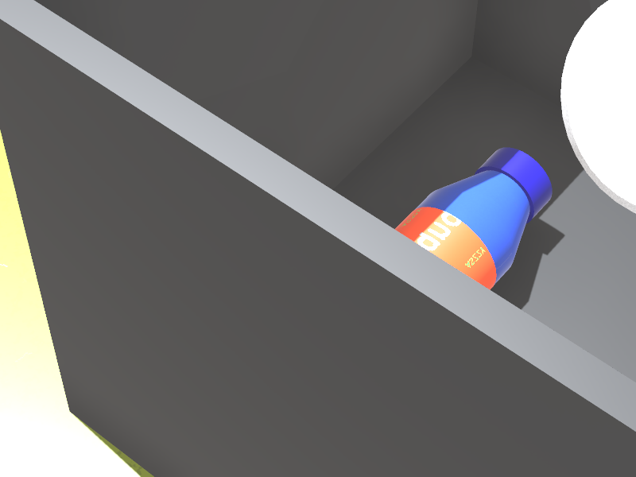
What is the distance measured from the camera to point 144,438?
56.2cm

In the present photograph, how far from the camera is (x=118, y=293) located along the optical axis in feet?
1.607

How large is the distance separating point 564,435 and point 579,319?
0.863ft

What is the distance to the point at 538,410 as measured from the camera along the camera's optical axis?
0.364 meters

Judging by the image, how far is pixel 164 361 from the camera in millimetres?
501

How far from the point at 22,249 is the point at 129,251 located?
0.196 m

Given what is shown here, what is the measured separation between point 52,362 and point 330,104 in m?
0.150

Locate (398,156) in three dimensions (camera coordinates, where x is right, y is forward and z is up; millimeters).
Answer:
(35, 674, 36)

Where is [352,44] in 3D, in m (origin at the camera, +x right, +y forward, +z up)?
(0.013, 0.605, 0.075)

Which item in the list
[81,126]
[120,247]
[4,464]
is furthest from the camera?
[4,464]

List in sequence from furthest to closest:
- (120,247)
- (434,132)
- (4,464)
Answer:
(434,132) > (4,464) > (120,247)

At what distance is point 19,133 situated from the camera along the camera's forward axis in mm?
460

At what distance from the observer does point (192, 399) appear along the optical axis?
50.6 cm

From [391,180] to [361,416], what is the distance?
0.813 feet

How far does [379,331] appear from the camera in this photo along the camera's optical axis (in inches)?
15.39

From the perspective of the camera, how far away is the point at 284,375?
1.465 feet

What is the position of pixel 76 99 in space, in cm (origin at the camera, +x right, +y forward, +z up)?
(-6.5, 42.0, 3.8)

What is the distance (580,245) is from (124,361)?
215 millimetres

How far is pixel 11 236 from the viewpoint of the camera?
25.62 inches

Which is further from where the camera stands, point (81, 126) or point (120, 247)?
point (120, 247)

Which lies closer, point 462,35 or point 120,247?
point 120,247

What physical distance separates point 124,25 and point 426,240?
169 mm
